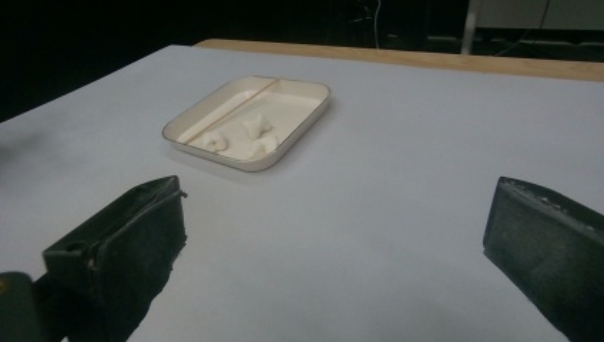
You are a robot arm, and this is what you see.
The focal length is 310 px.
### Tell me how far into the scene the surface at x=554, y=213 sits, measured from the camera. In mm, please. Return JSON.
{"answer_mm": 67}

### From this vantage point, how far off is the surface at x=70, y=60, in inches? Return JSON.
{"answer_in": 35}

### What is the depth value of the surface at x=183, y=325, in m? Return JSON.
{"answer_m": 0.18}

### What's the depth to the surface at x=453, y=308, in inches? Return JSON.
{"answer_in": 6}

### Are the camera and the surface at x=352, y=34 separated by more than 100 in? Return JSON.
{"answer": false}

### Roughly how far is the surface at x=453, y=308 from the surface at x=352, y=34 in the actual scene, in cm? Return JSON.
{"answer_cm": 179}

